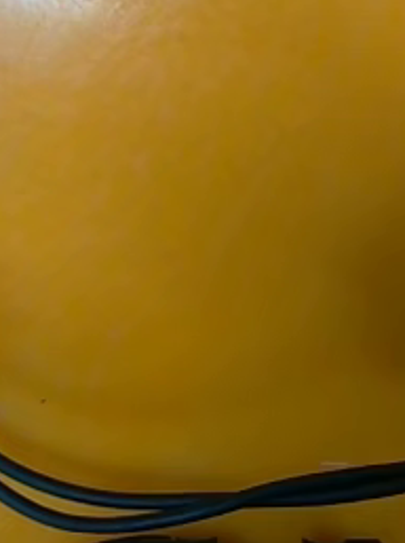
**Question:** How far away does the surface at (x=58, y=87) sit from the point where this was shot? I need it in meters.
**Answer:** That's 0.092 meters.

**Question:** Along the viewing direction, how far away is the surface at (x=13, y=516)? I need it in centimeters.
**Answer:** It's 10.6 centimeters away.

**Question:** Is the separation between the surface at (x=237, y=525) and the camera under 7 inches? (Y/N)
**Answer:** Y.

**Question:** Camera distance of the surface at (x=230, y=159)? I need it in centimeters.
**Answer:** Roughly 9.4 centimeters.

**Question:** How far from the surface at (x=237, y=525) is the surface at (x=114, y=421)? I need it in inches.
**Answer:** That's roughly 0.8 inches.

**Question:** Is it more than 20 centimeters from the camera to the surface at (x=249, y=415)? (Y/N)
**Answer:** N.

